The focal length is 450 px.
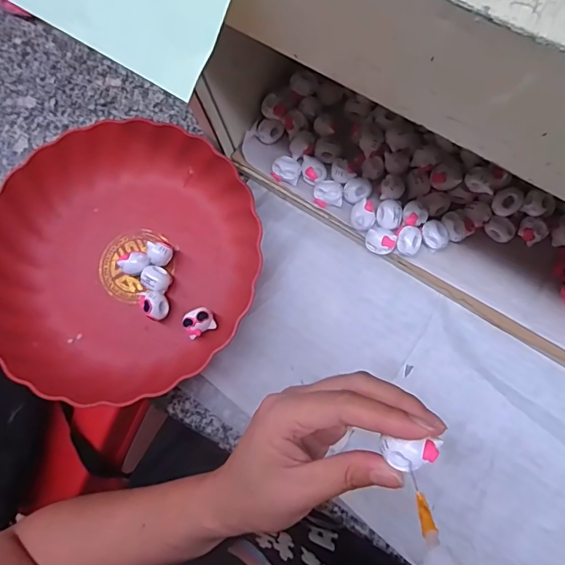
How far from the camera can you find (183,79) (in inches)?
7.60

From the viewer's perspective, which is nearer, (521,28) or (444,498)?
(521,28)

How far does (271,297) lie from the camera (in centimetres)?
40.6

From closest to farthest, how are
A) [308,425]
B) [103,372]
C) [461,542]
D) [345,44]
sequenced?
[345,44], [308,425], [461,542], [103,372]

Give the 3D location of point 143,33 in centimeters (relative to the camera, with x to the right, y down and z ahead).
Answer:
(-5.8, -10.5, 19.6)

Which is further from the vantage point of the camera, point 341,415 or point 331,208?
point 331,208

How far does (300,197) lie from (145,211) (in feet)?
0.496

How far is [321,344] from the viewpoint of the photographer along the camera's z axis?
1.287ft

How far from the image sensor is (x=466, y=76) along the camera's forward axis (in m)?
0.161

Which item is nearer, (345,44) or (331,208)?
(345,44)

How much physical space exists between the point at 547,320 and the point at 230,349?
27.3 cm

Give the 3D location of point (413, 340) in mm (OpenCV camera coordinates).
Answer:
(115, 51, 384)

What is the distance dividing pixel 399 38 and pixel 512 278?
279 millimetres

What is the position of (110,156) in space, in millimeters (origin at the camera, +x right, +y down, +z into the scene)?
(-161, -119, 444)

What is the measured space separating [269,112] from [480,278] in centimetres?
23.7

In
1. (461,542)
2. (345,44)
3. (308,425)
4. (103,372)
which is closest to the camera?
(345,44)

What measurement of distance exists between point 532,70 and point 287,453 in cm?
18.5

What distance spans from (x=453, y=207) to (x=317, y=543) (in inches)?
11.93

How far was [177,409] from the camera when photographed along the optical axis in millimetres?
400

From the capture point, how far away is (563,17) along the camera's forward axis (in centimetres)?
13.1

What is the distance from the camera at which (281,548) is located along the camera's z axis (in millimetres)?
324

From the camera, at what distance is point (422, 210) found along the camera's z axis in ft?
1.223

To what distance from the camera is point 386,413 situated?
0.193 meters
